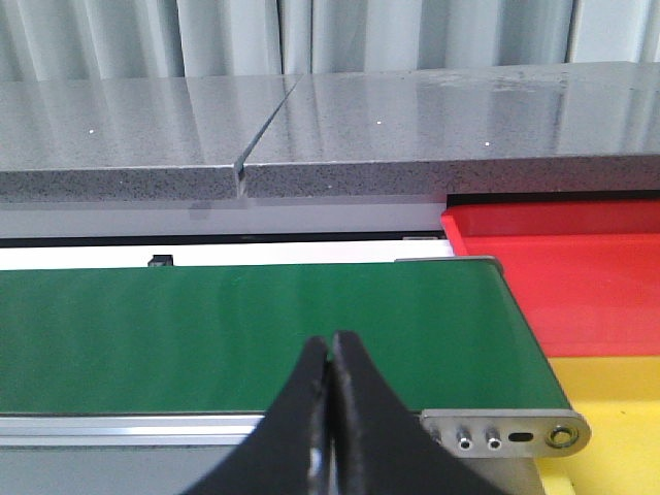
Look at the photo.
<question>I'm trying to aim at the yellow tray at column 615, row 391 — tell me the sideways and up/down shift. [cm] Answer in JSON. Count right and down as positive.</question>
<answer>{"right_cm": 18.5, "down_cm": 14.3}</answer>
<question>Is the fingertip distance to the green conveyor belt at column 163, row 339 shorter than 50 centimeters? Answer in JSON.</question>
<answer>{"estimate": true}</answer>
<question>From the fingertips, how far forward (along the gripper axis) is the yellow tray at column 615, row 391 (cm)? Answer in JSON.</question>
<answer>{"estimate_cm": 18.3}</answer>
